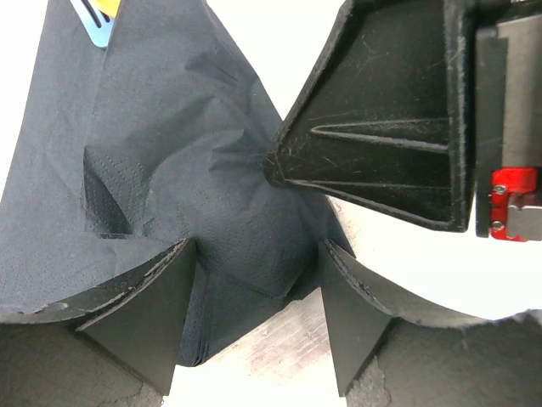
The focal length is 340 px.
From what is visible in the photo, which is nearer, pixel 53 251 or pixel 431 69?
pixel 431 69

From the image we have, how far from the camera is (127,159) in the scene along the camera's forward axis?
13.6cm

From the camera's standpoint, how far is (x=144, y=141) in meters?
0.135

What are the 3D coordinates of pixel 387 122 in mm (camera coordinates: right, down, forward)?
(32, -22, 93)

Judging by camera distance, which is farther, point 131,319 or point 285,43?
point 285,43

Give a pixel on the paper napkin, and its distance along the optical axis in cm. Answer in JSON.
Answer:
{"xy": [169, 161], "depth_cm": 14.1}

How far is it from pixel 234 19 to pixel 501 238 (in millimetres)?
140

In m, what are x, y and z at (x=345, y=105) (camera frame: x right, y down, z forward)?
(0.022, -0.029, 0.100)

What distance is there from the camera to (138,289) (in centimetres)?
8.9

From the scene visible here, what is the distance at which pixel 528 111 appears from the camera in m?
0.062

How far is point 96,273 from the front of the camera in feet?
0.474

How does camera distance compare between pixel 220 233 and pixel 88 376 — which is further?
pixel 220 233

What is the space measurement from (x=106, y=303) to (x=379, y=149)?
0.084 metres

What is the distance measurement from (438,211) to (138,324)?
84 millimetres

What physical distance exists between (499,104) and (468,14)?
0.018m

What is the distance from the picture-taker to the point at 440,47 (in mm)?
75

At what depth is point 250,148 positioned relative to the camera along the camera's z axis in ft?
0.475

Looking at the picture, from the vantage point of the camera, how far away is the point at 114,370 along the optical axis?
0.072 metres
